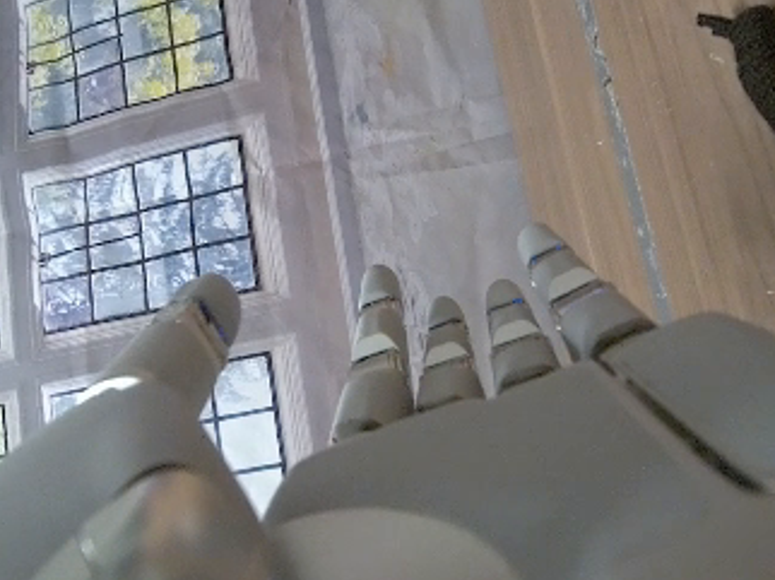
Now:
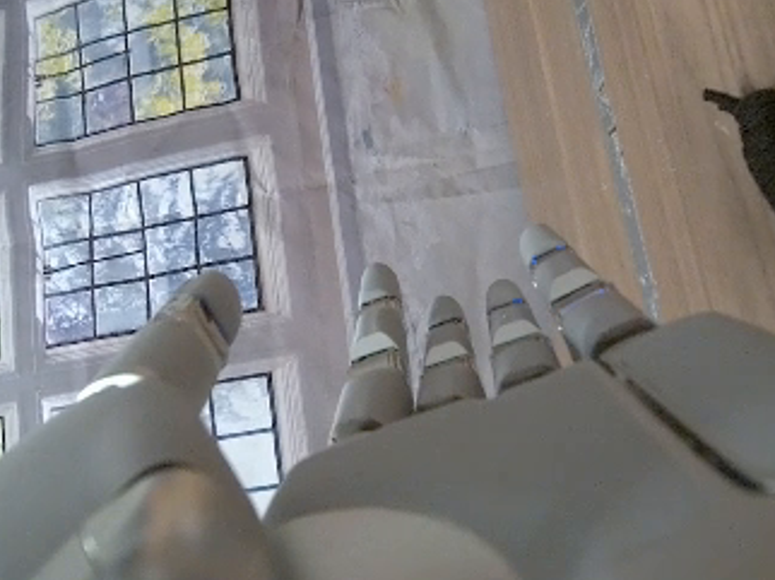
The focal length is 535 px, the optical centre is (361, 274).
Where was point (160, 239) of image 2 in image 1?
[155, 222]
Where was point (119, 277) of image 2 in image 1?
[115, 262]
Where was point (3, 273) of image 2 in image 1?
[0, 261]
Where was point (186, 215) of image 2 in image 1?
[181, 197]
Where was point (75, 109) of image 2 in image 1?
[68, 95]
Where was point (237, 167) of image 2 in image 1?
[230, 147]
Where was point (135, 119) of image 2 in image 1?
[129, 102]
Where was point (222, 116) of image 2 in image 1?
[215, 97]
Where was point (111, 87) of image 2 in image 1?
[104, 72]
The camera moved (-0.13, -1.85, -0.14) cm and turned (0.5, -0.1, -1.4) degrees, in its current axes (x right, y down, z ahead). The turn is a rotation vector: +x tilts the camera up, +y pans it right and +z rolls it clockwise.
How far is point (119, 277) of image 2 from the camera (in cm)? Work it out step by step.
Match in image 1: (115, 262)
Lens distortion: small
Without the rotation = (115, 262) rotated by (-0.5, 0.1, 1.4) degrees = (116, 261)
Parallax in y = 261 − 277 = -16 px
Pixels from centre = 261 − 274 = -13 px
Depth = (focal length × move down − pixels from centre × move ahead) ÷ parallax = (535 × (-1.85) − (-13) × (-0.14)) ÷ (-16) = (-989.75 − 1.82) ÷ (-16) = -991.57 ÷ (-16) = 62.0 cm
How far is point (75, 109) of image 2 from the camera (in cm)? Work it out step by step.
Match in image 1: (68, 95)
Lens distortion: small, but non-square pixels can throw off triangulation
Depth by eye ≈ 66.3 cm
